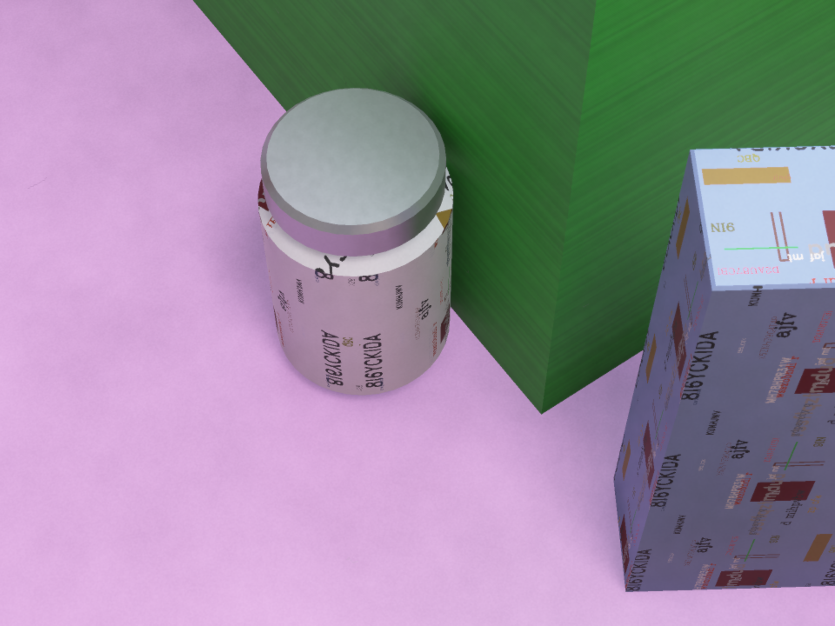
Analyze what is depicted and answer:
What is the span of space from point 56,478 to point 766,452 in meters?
0.236

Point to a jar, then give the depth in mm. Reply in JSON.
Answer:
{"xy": [357, 239], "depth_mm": 450}

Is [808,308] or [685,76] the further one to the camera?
[685,76]

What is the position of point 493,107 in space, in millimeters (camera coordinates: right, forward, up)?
(21, 434, 58)

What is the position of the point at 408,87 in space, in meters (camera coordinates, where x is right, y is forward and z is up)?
(-0.003, 0.479, 0.070)

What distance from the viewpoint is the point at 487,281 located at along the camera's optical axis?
505 mm

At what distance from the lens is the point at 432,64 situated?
0.455 metres

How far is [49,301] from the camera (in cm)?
55.0

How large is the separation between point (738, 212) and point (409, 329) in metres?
0.164

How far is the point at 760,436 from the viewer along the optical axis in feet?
1.319

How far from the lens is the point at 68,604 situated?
48.9cm

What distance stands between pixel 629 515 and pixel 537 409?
0.203 feet

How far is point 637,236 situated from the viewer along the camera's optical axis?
1.528 feet

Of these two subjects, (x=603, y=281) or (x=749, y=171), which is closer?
(x=749, y=171)

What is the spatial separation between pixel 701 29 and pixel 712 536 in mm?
151

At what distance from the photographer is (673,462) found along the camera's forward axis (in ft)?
1.357

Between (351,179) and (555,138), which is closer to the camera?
(555,138)

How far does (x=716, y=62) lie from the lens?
414 millimetres
